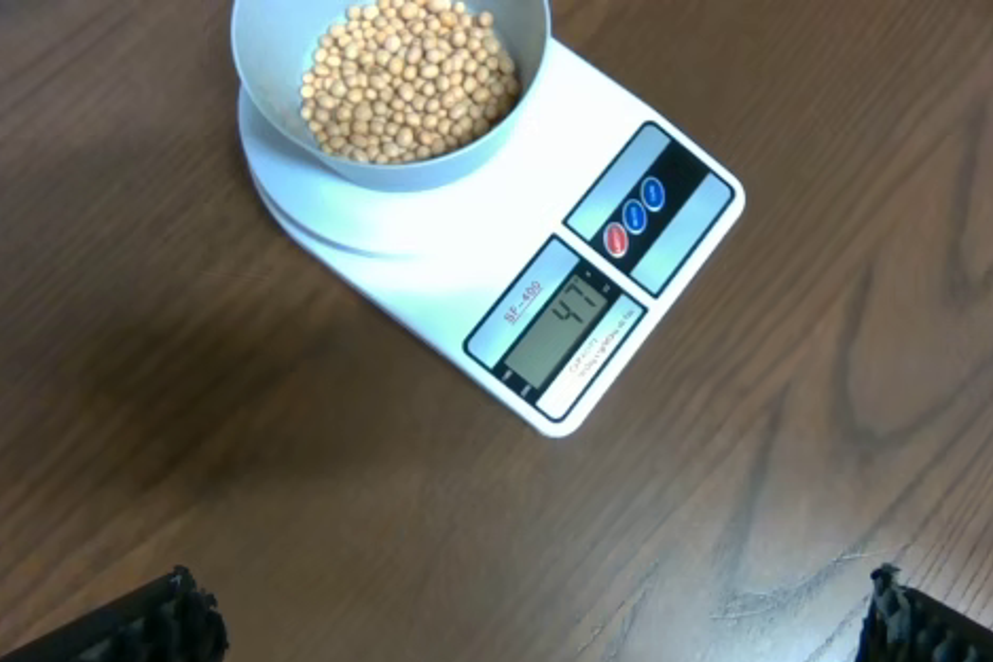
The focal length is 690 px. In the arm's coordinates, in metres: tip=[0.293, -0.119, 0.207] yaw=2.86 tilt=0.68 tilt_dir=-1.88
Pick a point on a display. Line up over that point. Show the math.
Display: at (570, 316)
Spot straight below the gripper: (529, 563)
Error right in the image ≈ 0.017 m
Error up in the image ≈ 0.108 m
Image right, in the arm's axes = (cos(yaw), sin(yaw)) = (cos(2.86), sin(2.86)) = (-0.961, 0.278)
Image up, in the arm's axes = (-sin(yaw), cos(yaw)) = (-0.278, -0.961)
Move = error right × image right + error up × image up = 0.017 × (-0.961, 0.278) + 0.108 × (-0.278, -0.961) = (-0.046, -0.099) m
New position = tip + move = (0.293, -0.119) + (-0.046, -0.099) = (0.247, -0.218) m
Distance to move = √((-0.046)² + (-0.099)²) = 0.109 m
Already lined up (within 0.02 m)? 0.109 ≥ 0.02, so no
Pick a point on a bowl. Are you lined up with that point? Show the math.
Bowl: at (274, 39)
Spot straight below the gripper: (529, 563)
Error right in the image ≈ -0.106 m
Error up in the image ≈ 0.204 m
Image right, in the arm's axes = (cos(yaw), sin(yaw)) = (cos(2.86), sin(2.86)) = (-0.961, 0.278)
Image up, in the arm's axes = (-sin(yaw), cos(yaw)) = (-0.278, -0.961)
Move = error right × image right + error up × image up = -0.106 × (-0.961, 0.278) + 0.204 × (-0.278, -0.961) = (0.045, -0.226) m
New position = tip + move = (0.293, -0.119) + (0.045, -0.226) = (0.338, -0.345) m
Distance to move = √(0.045² + (-0.226)²) = 0.230 m
Lined up (within 0.02 m)? 0.230 ≥ 0.02, so no
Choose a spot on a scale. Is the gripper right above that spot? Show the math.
Scale: at (528, 263)
Spot straight below the gripper: (529, 563)
Error right in the image ≈ -0.002 m
Error up in the image ≈ 0.130 m
Image right, in the arm's axes = (cos(yaw), sin(yaw)) = (cos(2.86), sin(2.86)) = (-0.961, 0.278)
Image up, in the arm's axes = (-sin(yaw), cos(yaw)) = (-0.278, -0.961)
Move = error right × image right + error up × image up = -0.002 × (-0.961, 0.278) + 0.130 × (-0.278, -0.961) = (-0.034, -0.125) m
New position = tip + move = (0.293, -0.119) + (-0.034, -0.125) = (0.259, -0.244) m
Distance to move = √((-0.034)² + (-0.125)²) = 0.130 m
Lined up (within 0.02 m)? 0.130 ≥ 0.02, so no
